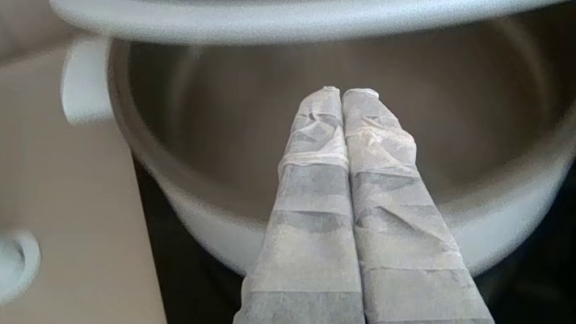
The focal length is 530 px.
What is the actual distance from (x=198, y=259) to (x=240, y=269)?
4.0 centimetres

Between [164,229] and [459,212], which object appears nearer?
[459,212]

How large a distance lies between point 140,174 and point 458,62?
27.7 cm

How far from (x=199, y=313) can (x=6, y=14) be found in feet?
1.130

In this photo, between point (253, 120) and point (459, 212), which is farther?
point (253, 120)

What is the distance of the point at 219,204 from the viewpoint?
0.948 ft

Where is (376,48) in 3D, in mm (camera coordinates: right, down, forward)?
(79, -101, 462)

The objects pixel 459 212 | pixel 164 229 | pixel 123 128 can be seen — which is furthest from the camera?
pixel 164 229

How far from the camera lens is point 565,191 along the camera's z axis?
39.6 centimetres

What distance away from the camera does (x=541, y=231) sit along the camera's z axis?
0.380 metres

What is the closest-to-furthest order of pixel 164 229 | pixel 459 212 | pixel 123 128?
pixel 459 212, pixel 123 128, pixel 164 229

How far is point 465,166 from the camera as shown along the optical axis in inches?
15.10

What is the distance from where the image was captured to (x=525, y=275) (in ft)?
1.192

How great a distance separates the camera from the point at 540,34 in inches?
14.47

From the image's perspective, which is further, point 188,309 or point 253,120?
point 253,120

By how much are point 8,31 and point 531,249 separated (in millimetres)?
498

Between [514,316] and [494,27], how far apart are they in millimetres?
216

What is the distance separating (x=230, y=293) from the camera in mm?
371

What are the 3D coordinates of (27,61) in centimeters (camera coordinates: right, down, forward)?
(-25.8, -10.0, 52.3)

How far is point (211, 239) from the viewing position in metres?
0.344

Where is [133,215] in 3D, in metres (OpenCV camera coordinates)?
(-0.120, 0.041, 0.418)

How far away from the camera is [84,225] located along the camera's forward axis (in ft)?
1.372

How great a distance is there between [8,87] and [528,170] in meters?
0.474
